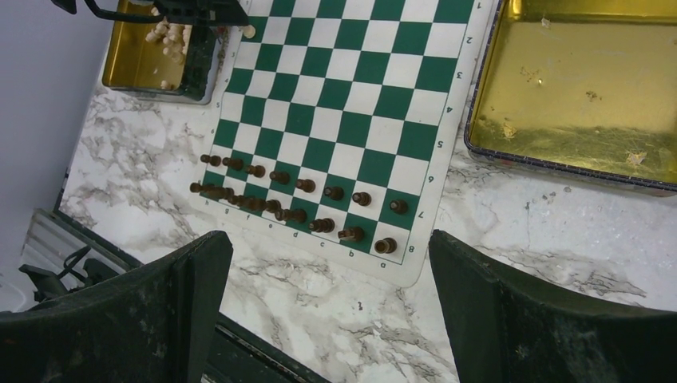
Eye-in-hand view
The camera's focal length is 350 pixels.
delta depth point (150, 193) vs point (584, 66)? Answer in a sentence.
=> It's 220 mm deeper.
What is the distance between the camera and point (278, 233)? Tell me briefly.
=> 426 mm, roughly.
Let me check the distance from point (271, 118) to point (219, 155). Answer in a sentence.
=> I get 95 mm.
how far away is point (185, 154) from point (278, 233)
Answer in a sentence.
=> It comes to 199 mm.
